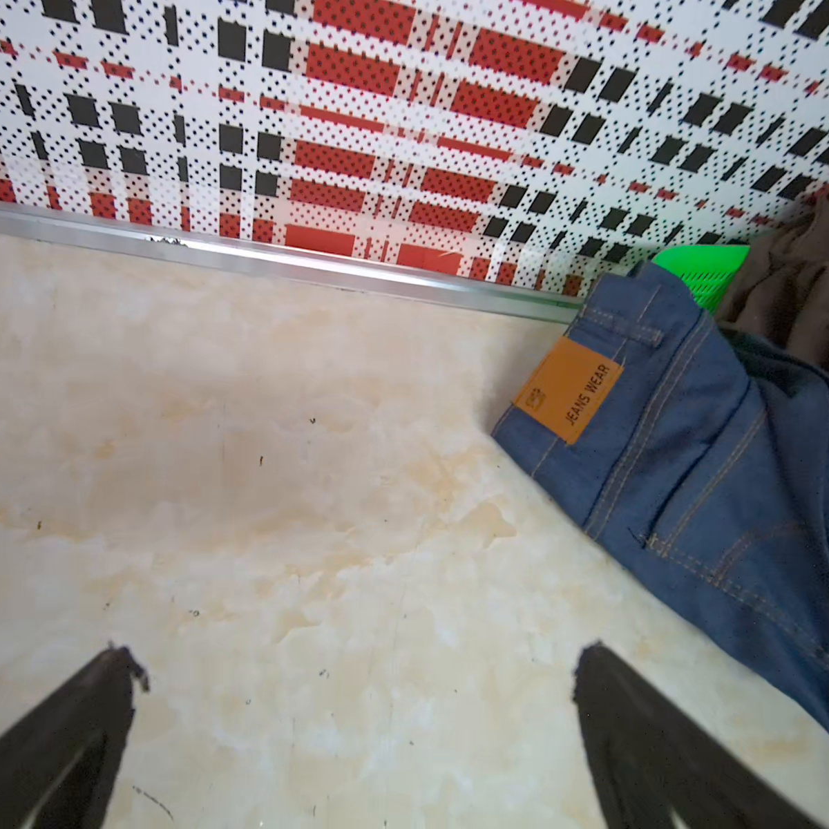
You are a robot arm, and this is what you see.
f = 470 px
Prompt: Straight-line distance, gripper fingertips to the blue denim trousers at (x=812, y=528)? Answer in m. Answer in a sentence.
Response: From the end effector fingertips to the blue denim trousers at (x=812, y=528) it is 0.303 m.

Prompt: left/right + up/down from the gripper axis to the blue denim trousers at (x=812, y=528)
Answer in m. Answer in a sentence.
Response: The in-plane displacement from the gripper axis to the blue denim trousers at (x=812, y=528) amounts to 0.256 m right and 0.084 m down.

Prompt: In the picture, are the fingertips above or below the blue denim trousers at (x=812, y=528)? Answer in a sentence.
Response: The fingertips appear below the blue denim trousers at (x=812, y=528) in the picture.

